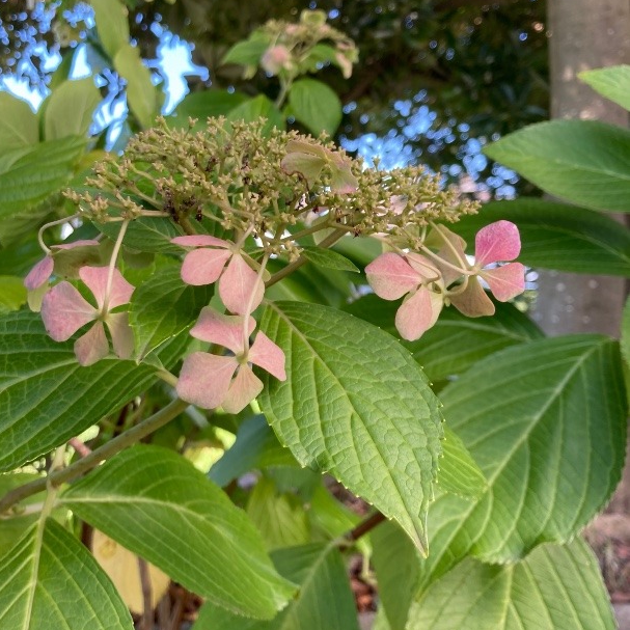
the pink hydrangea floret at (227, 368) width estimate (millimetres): 30
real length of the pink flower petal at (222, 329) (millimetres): 17
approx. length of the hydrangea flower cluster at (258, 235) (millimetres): 164
